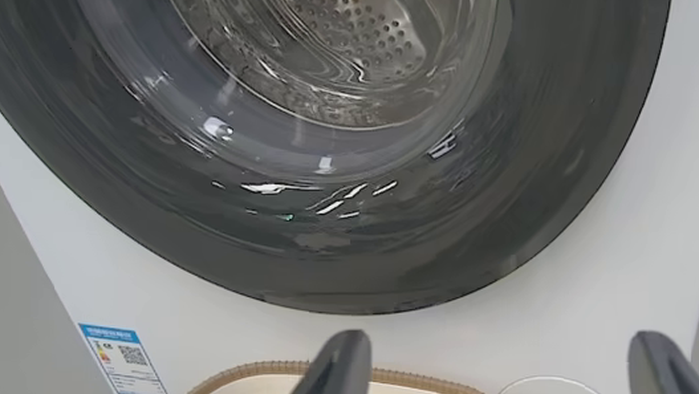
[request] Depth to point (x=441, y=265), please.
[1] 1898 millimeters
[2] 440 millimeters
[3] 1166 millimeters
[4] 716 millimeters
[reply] 2
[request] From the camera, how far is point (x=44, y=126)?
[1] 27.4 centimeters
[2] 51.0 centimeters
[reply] 2
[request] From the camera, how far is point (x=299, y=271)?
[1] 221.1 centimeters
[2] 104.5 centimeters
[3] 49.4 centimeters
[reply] 3
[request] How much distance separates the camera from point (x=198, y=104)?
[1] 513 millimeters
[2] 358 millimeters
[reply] 1
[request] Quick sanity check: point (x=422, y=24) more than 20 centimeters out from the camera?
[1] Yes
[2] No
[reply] 1
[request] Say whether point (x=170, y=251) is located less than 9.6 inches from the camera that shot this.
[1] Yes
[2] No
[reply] 2
